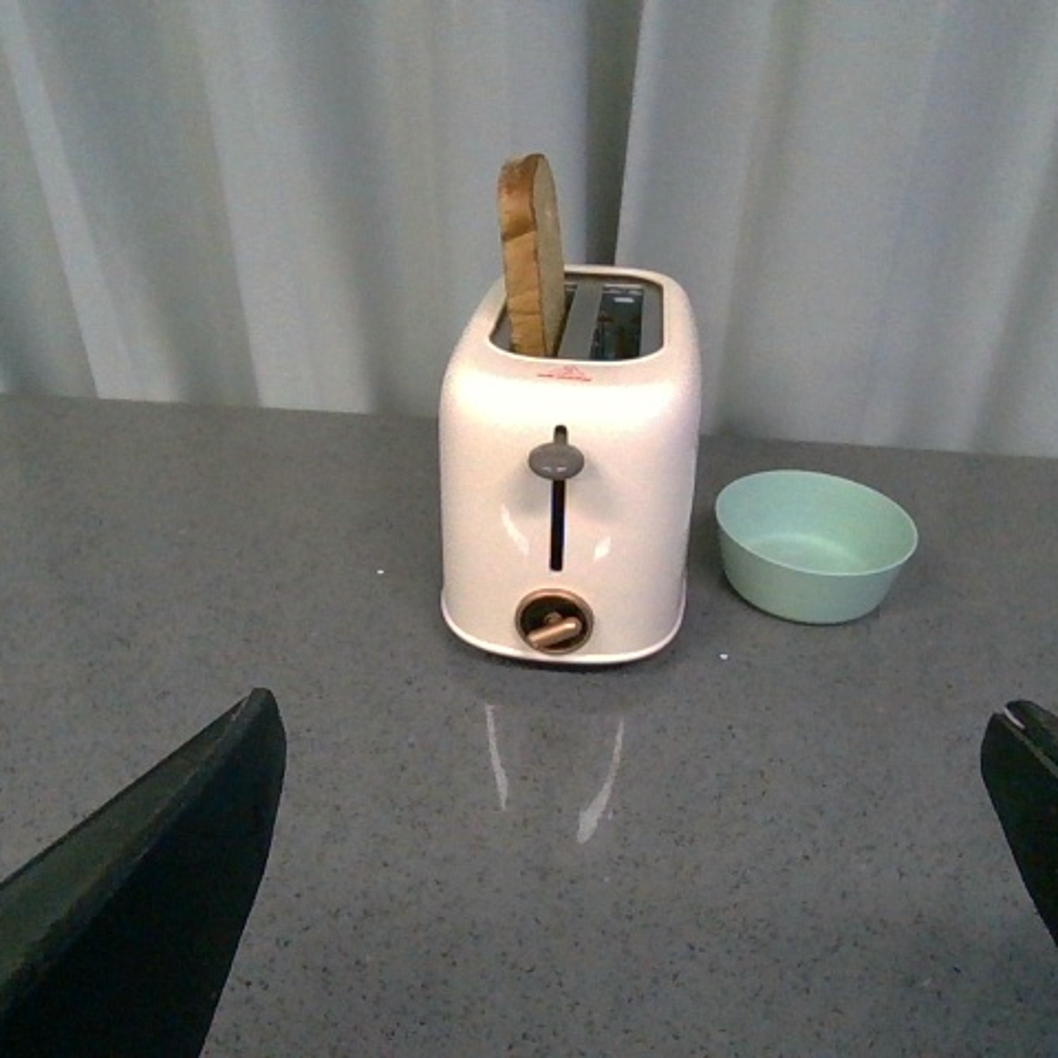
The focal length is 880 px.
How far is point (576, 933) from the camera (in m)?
0.344
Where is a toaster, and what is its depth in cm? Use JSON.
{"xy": [571, 446], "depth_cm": 38.5}
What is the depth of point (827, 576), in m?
0.484
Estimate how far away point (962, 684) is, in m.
0.477
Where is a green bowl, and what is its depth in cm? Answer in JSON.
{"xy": [816, 545], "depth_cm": 58.7}
